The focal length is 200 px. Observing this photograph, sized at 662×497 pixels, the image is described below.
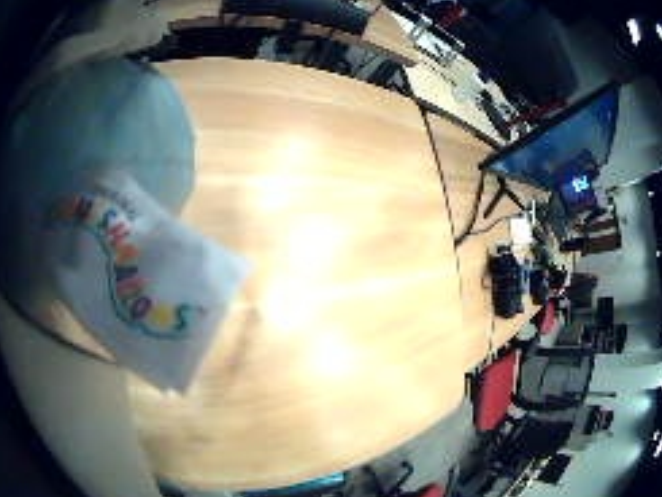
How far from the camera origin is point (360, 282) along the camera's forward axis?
29.3 cm

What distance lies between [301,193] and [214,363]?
0.818 ft

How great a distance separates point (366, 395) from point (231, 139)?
42.7cm

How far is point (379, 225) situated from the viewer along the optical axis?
1.042ft

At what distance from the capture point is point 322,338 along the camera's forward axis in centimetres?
26.3

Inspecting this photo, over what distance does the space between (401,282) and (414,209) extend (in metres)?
0.138

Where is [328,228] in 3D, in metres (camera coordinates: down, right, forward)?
(-0.028, -0.004, 0.287)

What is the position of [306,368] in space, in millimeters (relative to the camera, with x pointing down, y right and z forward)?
(159, -35, 250)

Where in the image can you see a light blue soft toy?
[104, 122]

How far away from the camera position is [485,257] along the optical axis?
484 millimetres

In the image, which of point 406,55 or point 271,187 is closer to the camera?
point 271,187

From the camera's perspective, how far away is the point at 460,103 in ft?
1.913

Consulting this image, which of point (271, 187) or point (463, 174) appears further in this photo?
point (463, 174)

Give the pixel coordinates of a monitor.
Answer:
(560, 144)

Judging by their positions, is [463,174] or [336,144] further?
[463,174]

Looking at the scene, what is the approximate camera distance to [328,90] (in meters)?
0.318

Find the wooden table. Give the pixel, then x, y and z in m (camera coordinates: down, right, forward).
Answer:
[333, 271], at (0.032, 0.003, 0.281)

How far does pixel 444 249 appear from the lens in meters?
0.364

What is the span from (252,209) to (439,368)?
0.420 meters

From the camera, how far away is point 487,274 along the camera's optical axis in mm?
480
